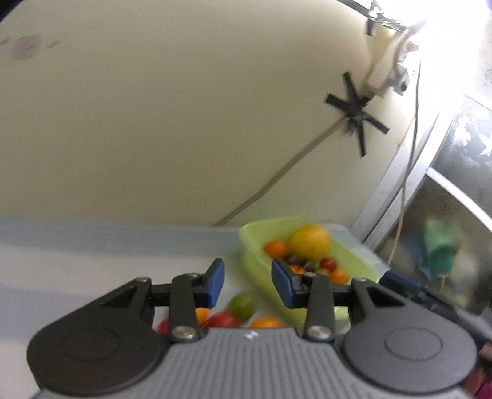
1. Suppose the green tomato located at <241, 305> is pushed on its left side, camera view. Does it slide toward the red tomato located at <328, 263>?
yes
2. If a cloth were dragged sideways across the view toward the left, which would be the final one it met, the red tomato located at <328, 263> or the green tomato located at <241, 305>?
the green tomato
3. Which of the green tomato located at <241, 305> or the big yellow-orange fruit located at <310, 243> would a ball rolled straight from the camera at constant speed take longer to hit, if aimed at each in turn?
the big yellow-orange fruit
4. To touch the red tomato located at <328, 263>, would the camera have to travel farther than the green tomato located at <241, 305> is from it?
yes
